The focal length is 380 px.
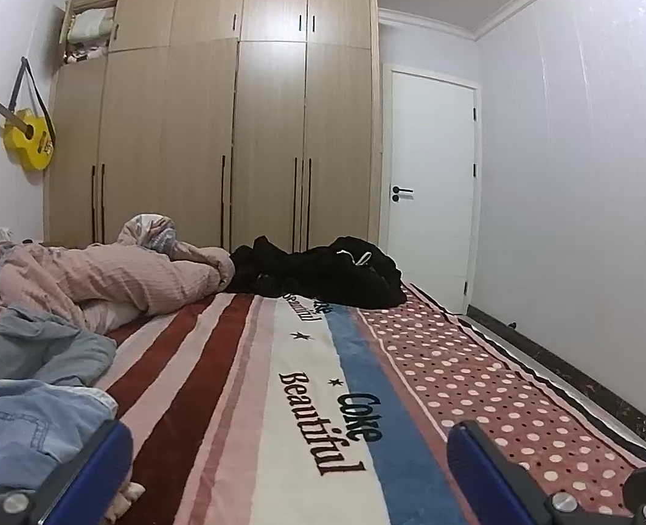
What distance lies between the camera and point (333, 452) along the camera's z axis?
0.41 meters

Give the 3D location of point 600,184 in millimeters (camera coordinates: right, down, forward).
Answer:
(1540, -491, 1631)

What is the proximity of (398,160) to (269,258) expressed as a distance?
191.6 centimetres

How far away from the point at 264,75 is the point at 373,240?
1236mm

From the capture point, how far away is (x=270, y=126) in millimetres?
2122

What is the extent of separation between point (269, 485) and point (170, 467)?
0.391ft

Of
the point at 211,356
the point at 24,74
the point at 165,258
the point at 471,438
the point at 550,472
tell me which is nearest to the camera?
the point at 471,438

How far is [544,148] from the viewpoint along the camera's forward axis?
2.10 meters

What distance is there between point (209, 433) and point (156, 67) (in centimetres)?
227.9

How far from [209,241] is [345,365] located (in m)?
1.65

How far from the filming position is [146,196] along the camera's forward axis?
2.05m

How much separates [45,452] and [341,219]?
7.060 ft

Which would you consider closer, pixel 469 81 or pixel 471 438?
pixel 471 438

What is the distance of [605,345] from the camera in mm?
1559

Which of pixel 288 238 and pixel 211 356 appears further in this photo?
pixel 288 238

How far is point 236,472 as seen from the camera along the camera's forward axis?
1.176ft

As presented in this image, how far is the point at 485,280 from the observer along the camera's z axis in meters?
2.89

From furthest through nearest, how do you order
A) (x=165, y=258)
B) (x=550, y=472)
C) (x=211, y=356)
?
(x=165, y=258), (x=211, y=356), (x=550, y=472)

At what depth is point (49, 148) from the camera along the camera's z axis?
6.124 ft

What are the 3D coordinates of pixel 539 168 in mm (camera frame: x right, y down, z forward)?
(1469, -679, 2190)

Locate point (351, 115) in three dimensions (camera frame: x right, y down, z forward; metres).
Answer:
(0.190, -0.916, 2.195)

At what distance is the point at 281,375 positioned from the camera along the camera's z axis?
0.63 m

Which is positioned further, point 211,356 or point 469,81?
point 469,81
